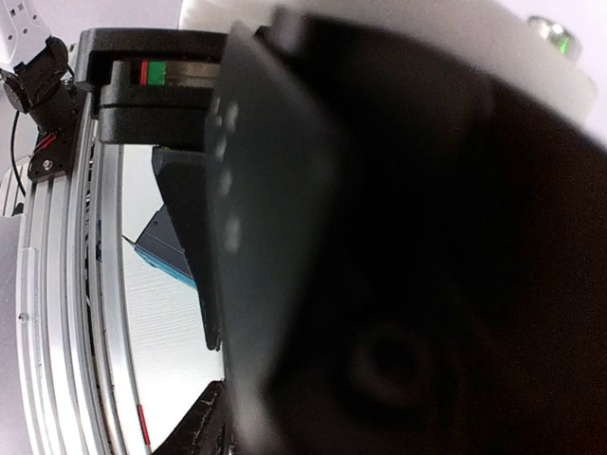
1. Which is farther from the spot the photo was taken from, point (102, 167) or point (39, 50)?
That's point (102, 167).
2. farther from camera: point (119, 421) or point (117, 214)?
Point (117, 214).
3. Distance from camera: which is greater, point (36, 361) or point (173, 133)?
The more distant is point (36, 361).
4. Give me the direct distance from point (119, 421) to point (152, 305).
It's about 5.1in.
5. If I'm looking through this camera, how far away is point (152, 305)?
Estimated at 12.2in.
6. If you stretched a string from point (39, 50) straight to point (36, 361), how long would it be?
Estimated: 13.8in.
